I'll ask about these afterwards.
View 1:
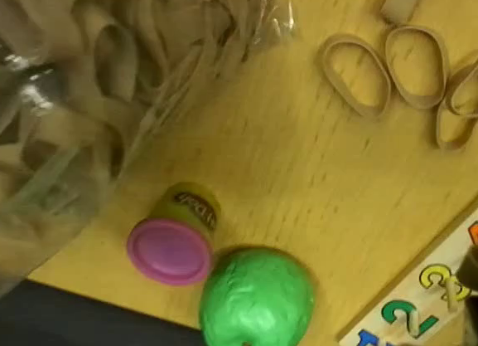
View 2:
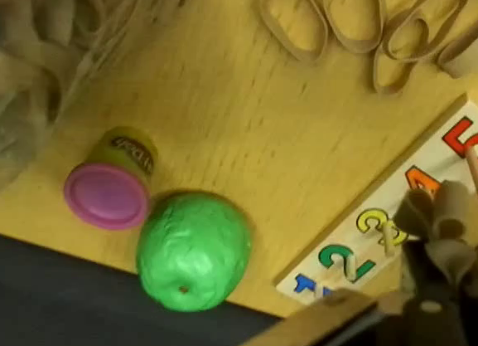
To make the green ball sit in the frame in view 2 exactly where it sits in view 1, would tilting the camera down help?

No

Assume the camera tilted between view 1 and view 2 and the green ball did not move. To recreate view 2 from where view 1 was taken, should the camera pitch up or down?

Down

